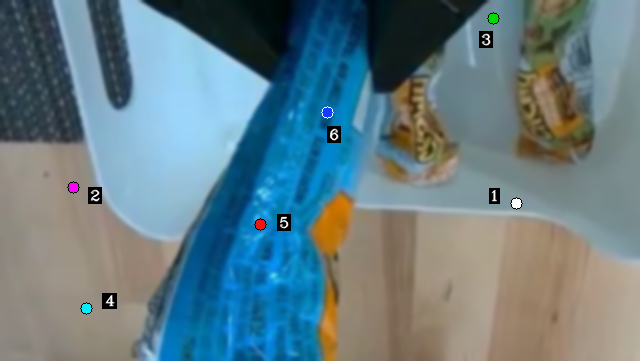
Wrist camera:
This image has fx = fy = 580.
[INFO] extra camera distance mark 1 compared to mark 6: 125mm.
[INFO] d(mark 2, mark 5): 246mm.
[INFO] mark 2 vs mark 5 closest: Mark 5.
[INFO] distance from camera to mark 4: 344mm.
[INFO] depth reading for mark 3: 217mm.
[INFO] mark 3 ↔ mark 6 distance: 156mm.
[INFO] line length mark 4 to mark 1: 252mm.
